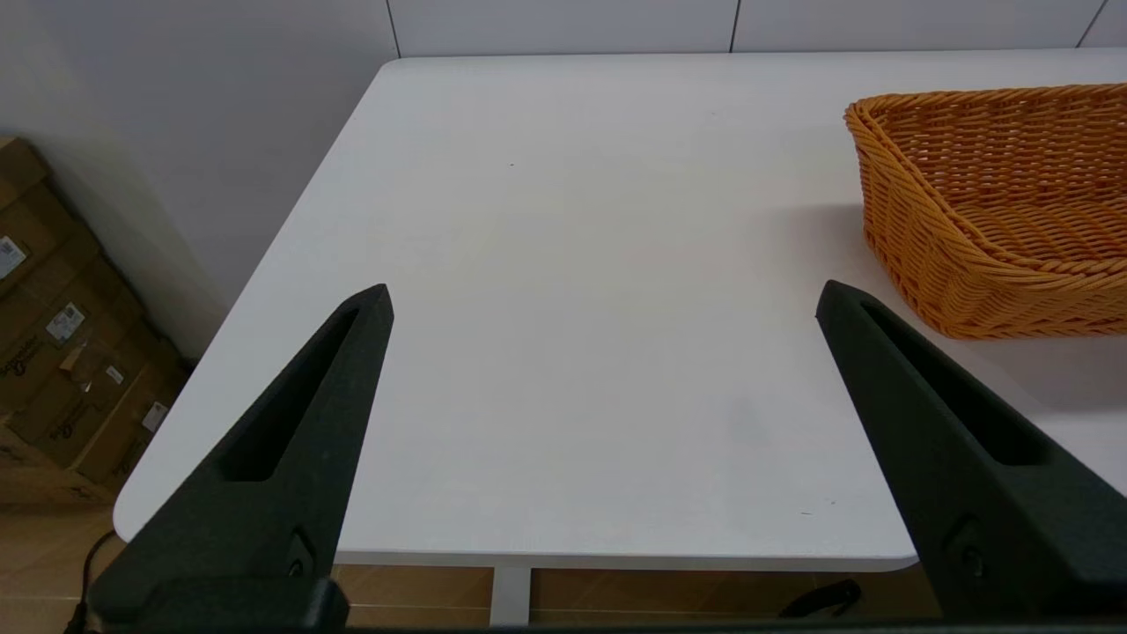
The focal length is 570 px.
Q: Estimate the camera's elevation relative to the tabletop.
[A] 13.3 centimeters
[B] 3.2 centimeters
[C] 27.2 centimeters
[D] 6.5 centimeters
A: [C] 27.2 centimeters
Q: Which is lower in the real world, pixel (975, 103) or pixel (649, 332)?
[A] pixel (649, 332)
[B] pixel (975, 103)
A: [A] pixel (649, 332)
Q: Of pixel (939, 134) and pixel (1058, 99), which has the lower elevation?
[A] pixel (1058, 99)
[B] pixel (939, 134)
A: [B] pixel (939, 134)
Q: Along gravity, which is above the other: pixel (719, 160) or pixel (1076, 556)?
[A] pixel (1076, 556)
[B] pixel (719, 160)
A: [A] pixel (1076, 556)
